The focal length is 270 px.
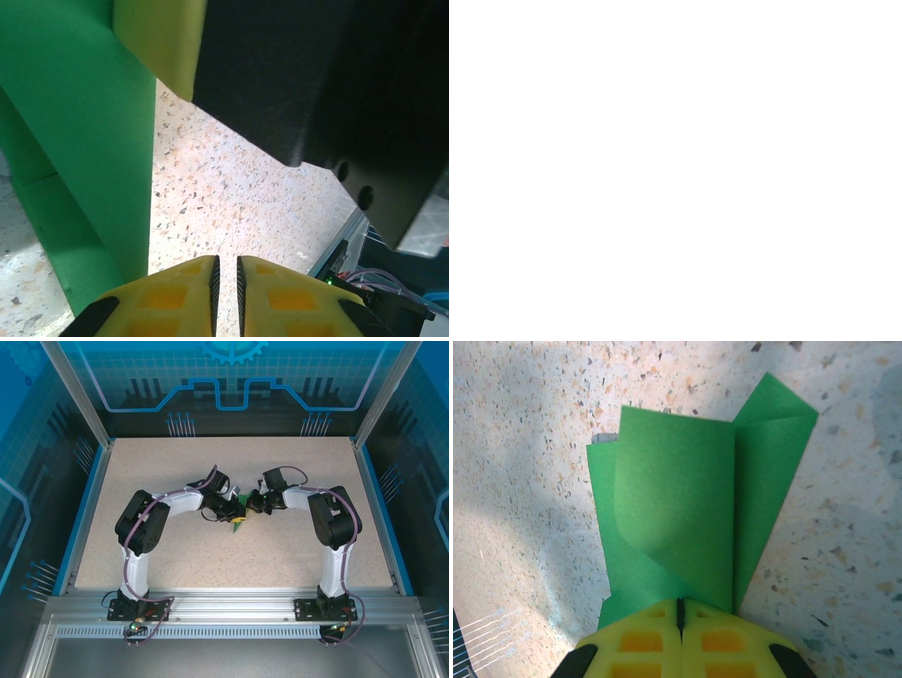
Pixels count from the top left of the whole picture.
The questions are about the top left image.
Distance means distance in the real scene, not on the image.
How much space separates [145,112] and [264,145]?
0.172 ft

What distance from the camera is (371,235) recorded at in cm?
68.4

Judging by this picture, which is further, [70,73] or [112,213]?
[112,213]

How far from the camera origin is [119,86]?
0.09 meters

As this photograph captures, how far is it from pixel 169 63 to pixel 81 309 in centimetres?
9.6

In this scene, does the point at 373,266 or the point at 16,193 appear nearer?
the point at 16,193

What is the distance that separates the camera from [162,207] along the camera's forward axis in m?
0.13

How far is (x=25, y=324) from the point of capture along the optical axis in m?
0.09

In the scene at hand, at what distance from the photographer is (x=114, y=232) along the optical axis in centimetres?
10.7

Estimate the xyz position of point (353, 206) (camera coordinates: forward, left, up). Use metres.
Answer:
(0.467, -0.222, -0.065)

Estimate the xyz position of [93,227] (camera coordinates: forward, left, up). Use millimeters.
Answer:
(99, 48, -22)

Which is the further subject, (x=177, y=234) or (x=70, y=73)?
(x=177, y=234)

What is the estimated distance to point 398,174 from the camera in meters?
0.06

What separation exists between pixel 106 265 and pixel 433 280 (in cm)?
75.1

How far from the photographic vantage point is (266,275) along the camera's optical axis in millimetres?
74

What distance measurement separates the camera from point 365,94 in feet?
0.23

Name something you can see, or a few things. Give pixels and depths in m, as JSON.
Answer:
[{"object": "paper", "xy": [70, 140], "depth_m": 0.085}]

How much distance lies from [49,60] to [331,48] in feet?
0.24
